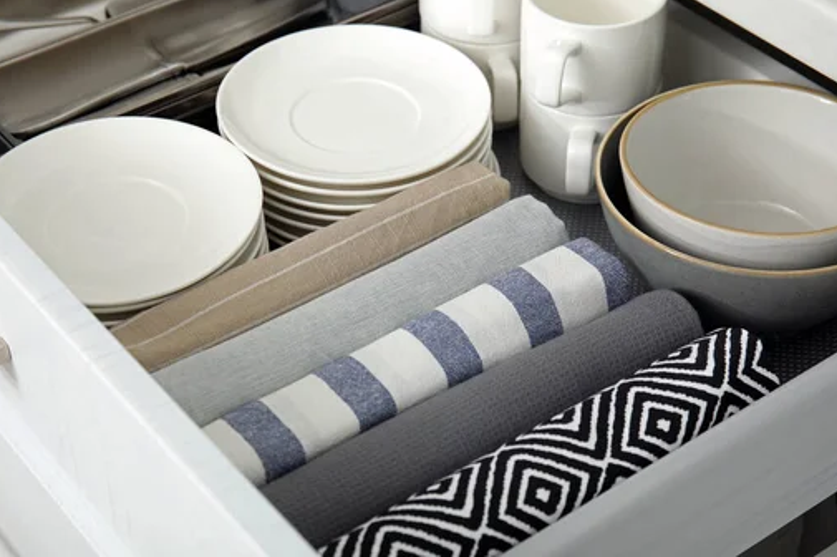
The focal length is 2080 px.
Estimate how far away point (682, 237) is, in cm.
103.2
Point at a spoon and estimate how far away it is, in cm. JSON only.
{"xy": [110, 7], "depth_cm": 129.8}
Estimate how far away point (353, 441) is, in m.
0.933
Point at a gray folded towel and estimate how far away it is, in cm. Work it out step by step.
Position in the image: (478, 416)
Endpoints: (285, 516), (690, 307)
Size in pixels = sqrt((690 - 285)^2 + (516 - 307)^2) = 456 px
Real size ≈ 20.7 cm
Depth = focal length * real size / size in pixels = 2080 * 20.7 / 456 = 94.4 cm
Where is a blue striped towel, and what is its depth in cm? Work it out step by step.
Position in the image: (423, 358)
Endpoints: (227, 455), (619, 262)
Size in pixels = sqrt((619 - 227)^2 + (455 - 262)^2) = 437 px
Real size ≈ 20.4 cm
Depth = focal length * real size / size in pixels = 2080 * 20.4 / 437 = 97.1 cm
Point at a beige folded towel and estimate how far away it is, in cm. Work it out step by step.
Position in the image: (312, 266)
Endpoints: (130, 348), (501, 179)
Size in pixels = sqrt((501 - 130)^2 + (348 - 179)^2) = 408 px
Real size ≈ 20.2 cm
Depth = focal length * real size / size in pixels = 2080 * 20.2 / 408 = 103.0 cm
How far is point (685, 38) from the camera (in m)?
1.178
